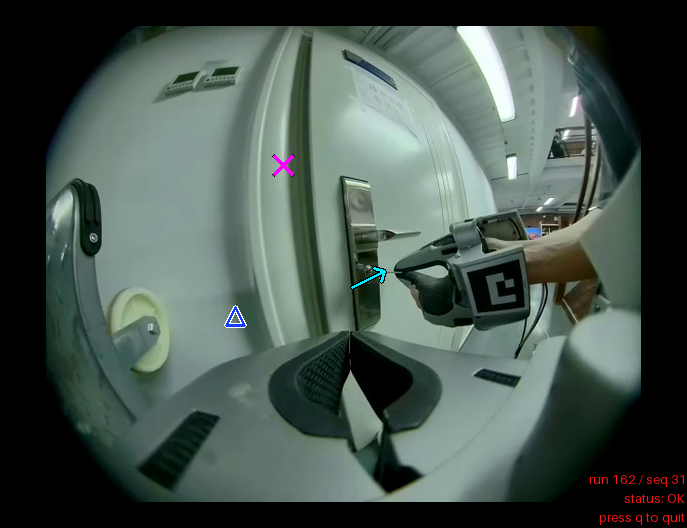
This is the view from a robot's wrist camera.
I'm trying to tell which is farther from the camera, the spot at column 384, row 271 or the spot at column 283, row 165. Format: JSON {"estimate": "spot at column 384, row 271"}
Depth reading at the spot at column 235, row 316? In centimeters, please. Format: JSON {"estimate_cm": 19.5}
